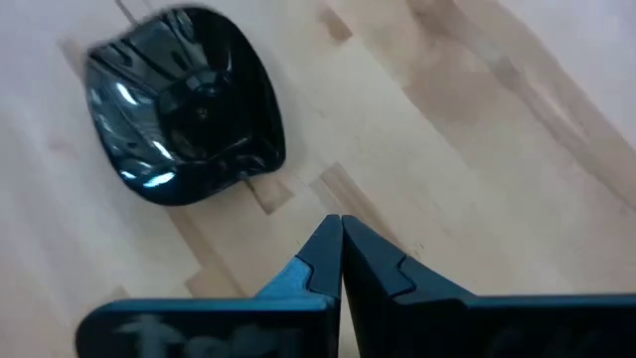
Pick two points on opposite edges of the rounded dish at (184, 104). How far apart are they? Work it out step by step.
Real span ≈ 7.9 cm
Opposite edges: (99, 138), (265, 71)
Span in pixels = √((265 - 99)² + (138 - 71)²) = 179 px
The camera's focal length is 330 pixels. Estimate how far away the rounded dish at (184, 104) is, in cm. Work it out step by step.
Depth = focal length × real span / span in pixels = 330 × 7.9 / 179 = 14.6 cm
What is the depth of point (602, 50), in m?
0.138
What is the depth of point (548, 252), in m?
0.137
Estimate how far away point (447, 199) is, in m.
0.145
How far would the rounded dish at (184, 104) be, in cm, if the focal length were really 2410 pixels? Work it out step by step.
Depth = focal length × real span / span in pixels = 2410 × 7.9 / 179 = 106.4 cm
